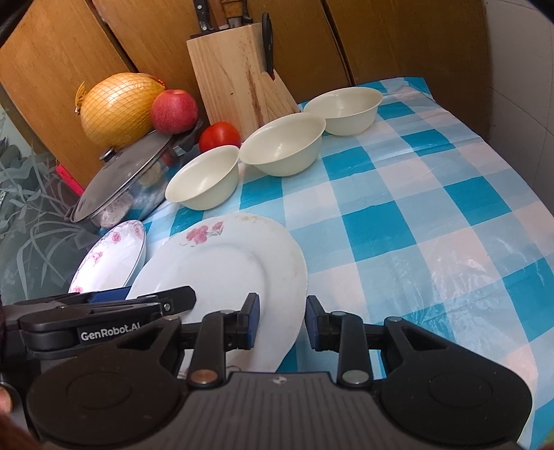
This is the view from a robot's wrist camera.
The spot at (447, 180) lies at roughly 8.6 inches from the camera.
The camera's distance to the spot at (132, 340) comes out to 2.8 inches.
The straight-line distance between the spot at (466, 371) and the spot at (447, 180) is 9.0 inches.
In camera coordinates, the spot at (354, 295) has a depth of 7.3 inches.
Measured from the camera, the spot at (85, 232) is 28.3 inches away.
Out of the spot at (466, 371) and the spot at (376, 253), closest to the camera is the spot at (466, 371).
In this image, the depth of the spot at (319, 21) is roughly 13.2 inches.
